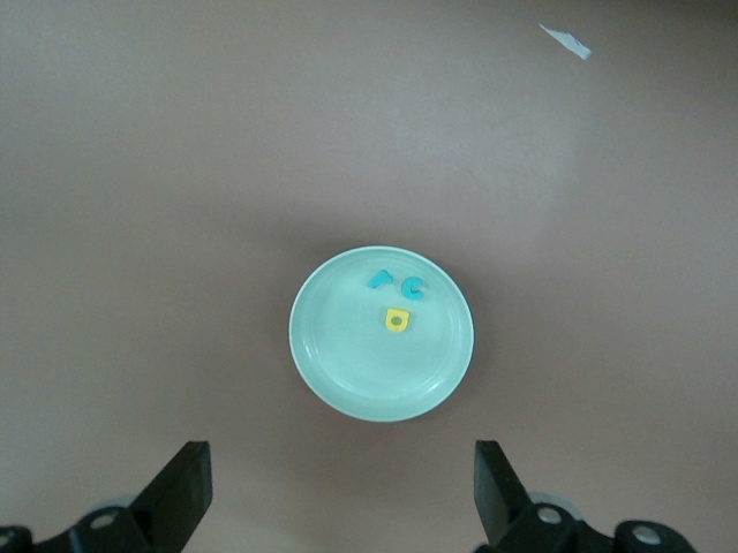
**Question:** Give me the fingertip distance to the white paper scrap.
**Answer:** 43.8 centimeters.

